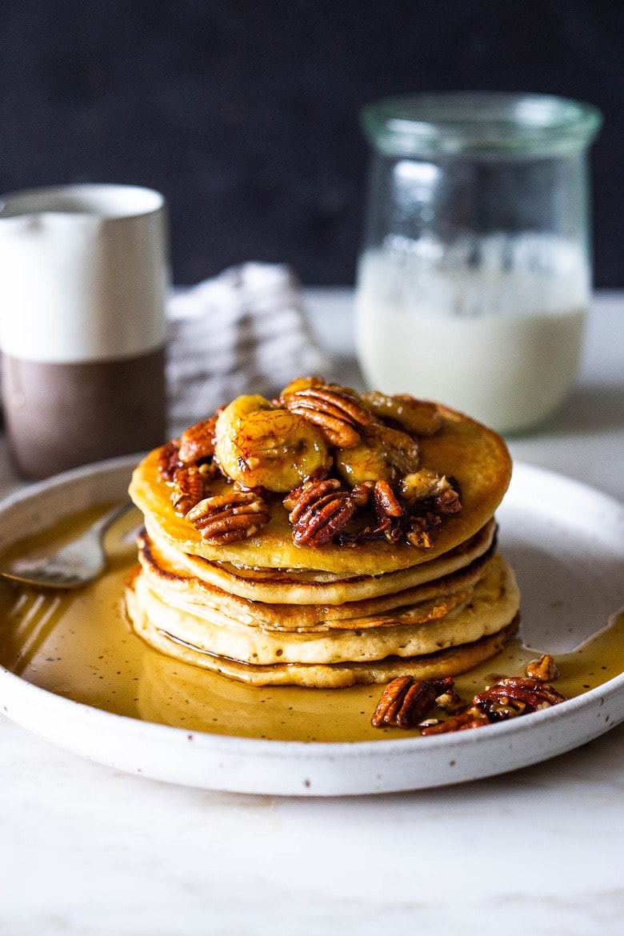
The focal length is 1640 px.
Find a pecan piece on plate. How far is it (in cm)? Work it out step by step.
Pixel: (515, 698)
Opposite edges: (474, 704), (563, 695)
Size in the image = √((563 − 474)² + (704 − 695)²) = 89 px
True size ≈ 2.6 cm
Distance from the camera = focal length × true size ÷ size in the image = 1640 × 2.6 ÷ 89 = 47.9 cm
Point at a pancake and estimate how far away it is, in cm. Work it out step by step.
Pixel: (309, 670)
Opposite edges: (134, 628), (491, 656)
Size in the image = √((491 − 134)² + (656 − 628)²) = 358 px
True size ≈ 10.7 cm
Distance from the camera = focal length × true size ÷ size in the image = 1640 × 10.7 ÷ 358 = 49.0 cm
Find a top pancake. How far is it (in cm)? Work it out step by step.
Pixel: (363, 558)
Opposite edges: (164, 538), (506, 485)
Size in the image = √((506 − 164)² + (538 − 485)²) = 346 px
True size ≈ 10.4 cm
Distance from the camera = focal length × true size ÷ size in the image = 1640 × 10.4 ÷ 346 = 49.3 cm
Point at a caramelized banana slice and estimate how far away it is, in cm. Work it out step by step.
Pixel: (266, 445)
Opposite edges: (215, 427), (323, 466)
Size in the image = √((323 − 215)² + (466 − 427)²) = 115 px
True size ≈ 3.4 cm
Distance from the camera = focal length × true size ÷ size in the image = 1640 × 3.4 ÷ 115 = 48.5 cm
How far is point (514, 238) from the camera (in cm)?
72.9
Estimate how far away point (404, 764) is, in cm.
42.8
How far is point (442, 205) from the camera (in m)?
0.717
